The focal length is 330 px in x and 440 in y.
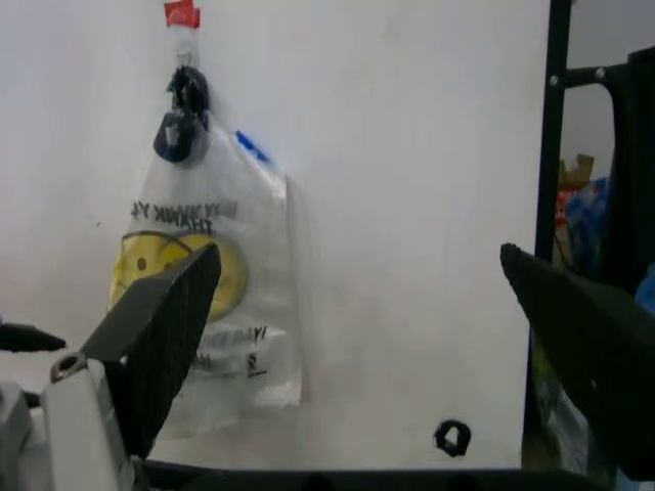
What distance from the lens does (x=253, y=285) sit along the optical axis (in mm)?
538

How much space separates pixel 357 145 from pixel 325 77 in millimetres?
87

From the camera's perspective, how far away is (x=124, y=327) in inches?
3.01

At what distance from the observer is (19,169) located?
2.063 ft

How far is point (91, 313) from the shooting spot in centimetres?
66.1

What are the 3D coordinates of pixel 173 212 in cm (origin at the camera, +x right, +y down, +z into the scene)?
(-23.4, -4.0, 51.3)

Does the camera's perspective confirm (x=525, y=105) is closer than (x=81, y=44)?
Yes

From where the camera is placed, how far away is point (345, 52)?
1.537 feet

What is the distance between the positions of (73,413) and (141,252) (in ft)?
1.596

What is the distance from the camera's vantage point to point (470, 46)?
1.428 ft

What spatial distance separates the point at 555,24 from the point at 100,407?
536 mm

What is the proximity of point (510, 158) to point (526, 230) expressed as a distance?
3.21 inches

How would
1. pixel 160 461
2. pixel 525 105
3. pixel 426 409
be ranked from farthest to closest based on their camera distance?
pixel 160 461, pixel 426 409, pixel 525 105

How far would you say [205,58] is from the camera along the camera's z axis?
51.2 centimetres

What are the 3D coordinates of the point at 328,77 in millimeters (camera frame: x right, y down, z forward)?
(5, -184, 480)

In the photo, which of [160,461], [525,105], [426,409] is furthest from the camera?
[160,461]

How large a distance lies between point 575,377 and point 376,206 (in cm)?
41.8

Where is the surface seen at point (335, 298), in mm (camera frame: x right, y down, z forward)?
(18, 64, 544)

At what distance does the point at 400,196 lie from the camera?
0.492 metres

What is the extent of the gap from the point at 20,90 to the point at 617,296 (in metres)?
0.834

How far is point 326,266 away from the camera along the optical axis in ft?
1.760

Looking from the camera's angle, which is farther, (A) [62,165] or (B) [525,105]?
(A) [62,165]
